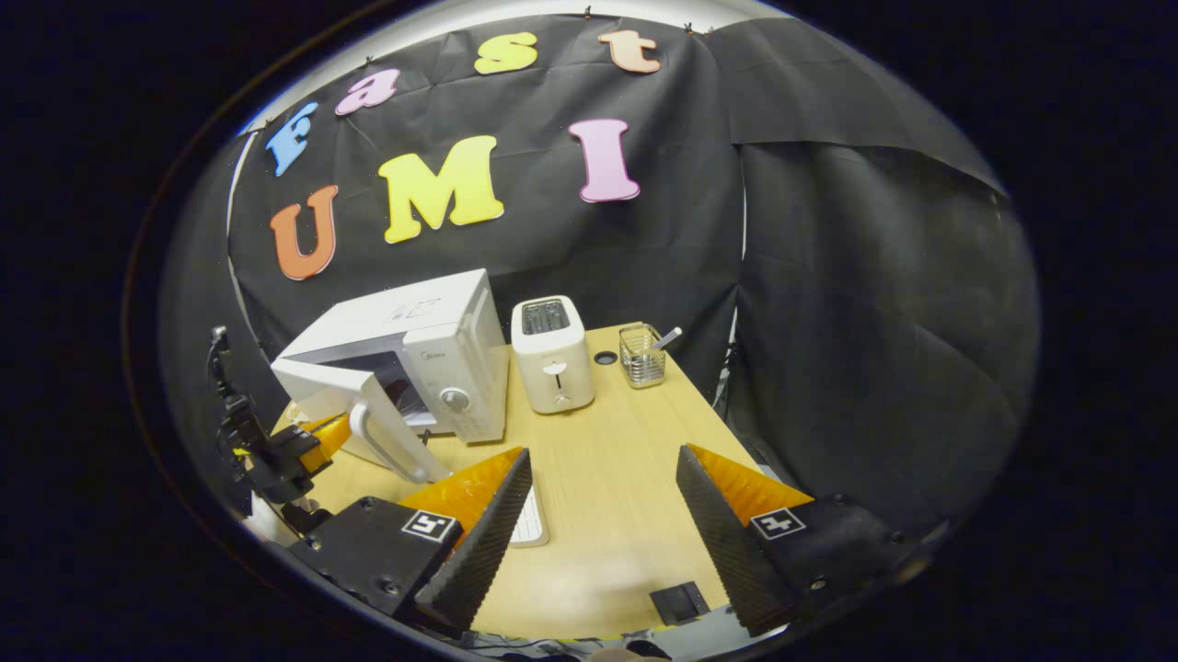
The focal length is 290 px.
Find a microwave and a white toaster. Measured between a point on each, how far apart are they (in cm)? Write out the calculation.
Microwave: pixel (413, 355), depth ≈ 34.3 cm
White toaster: pixel (552, 355), depth ≈ 46.8 cm
Gap in the image plane ≈ 17.7 cm
Depth gap = 46.8 - 34.3 = 12.5 cm
Distance = √(gap in the image plane² + depth gap²) = √(17.7² + 12.5²) = 21.7 cm
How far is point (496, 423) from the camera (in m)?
0.452
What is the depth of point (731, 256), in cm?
87.4
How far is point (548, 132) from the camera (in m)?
0.634
